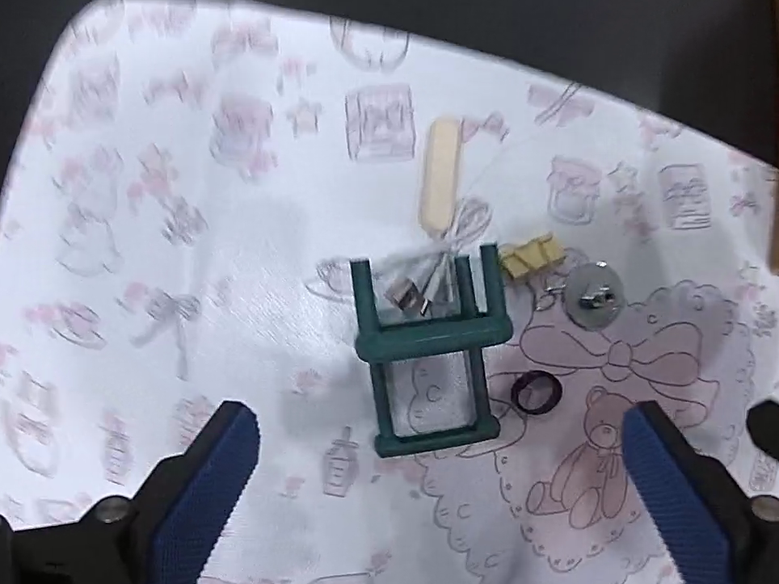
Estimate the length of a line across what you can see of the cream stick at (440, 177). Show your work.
True size ≈ 6.6 cm
Edges: (434, 237), (447, 117)
Size in pixels = √((447 − 434)² + (237 − 117)²) = 121 px
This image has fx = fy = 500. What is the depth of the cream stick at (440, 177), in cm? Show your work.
Distance from the camera = focal length × true size / size in pixels = 500 × 6.6 / 121 = 27.3 cm
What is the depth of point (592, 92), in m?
0.279
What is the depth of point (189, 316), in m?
0.235
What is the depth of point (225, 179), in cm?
24.3
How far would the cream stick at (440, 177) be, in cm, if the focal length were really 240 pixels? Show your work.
Distance from the camera = focal length × true size / size in pixels = 240 × 6.6 / 121 = 13.1 cm
